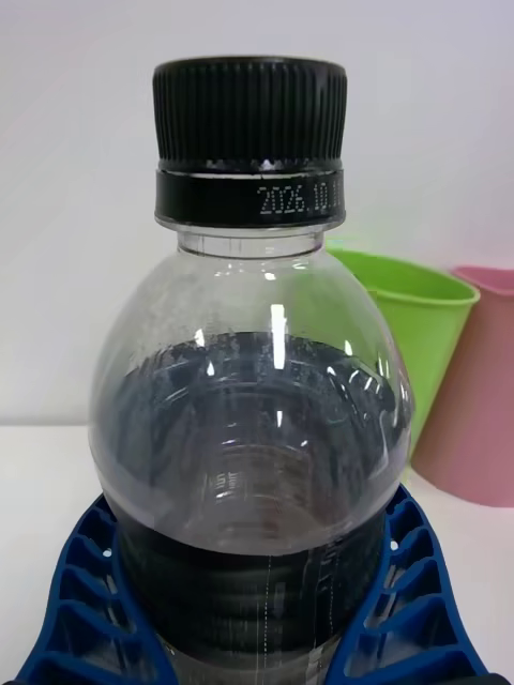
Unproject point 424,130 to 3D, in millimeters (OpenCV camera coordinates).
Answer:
(167, -212, 413)

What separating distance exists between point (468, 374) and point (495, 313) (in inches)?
2.63

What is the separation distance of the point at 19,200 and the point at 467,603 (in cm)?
50.2

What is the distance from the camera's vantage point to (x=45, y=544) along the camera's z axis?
0.323 meters

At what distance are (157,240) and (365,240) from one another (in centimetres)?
21.7

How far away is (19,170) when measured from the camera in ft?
1.174

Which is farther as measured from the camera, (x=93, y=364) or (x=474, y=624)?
(x=93, y=364)

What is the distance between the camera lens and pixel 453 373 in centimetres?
42.8

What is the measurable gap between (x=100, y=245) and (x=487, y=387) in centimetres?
39.6

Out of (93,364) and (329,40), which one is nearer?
(329,40)

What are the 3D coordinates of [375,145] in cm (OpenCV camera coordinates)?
(11.7, -19.6, 41.0)

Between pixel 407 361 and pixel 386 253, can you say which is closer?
pixel 407 361

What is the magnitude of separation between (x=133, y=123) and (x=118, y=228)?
9.1 centimetres

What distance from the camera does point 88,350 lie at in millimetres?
435

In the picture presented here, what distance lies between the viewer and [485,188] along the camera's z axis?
0.452 metres

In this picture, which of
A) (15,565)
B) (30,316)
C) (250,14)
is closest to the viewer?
(15,565)

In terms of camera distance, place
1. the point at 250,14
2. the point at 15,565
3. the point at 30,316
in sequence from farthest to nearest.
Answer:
the point at 30,316
the point at 250,14
the point at 15,565

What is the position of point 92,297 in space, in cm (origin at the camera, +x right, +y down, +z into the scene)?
(-16.1, -4.7, 41.4)

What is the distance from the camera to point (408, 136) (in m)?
0.412

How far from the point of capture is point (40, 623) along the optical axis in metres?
0.270

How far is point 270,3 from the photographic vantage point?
34.5 cm

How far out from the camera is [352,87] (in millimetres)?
384

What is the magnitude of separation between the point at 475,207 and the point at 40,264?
455 mm
